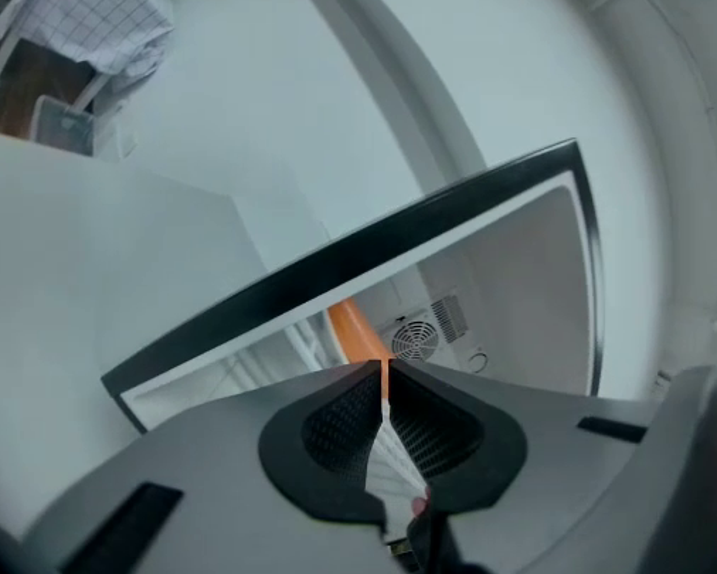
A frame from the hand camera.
> Estimate depth: the sausage at (347, 328).
Options: 82.5cm | 160.5cm | 21.8cm | 42.4cm
21.8cm
> Which sits in front relative to the camera, the surface at (410, 254) or the surface at (268, 175)?
Options: the surface at (410, 254) | the surface at (268, 175)
the surface at (410, 254)
> Say whether the surface at (490, 175) is located less than 20cm from the camera that shot this.
Options: No | Yes
Yes
> Can you tell how far the surface at (258, 109) is from the camera?
Options: 54.6cm | 78.0cm
54.6cm
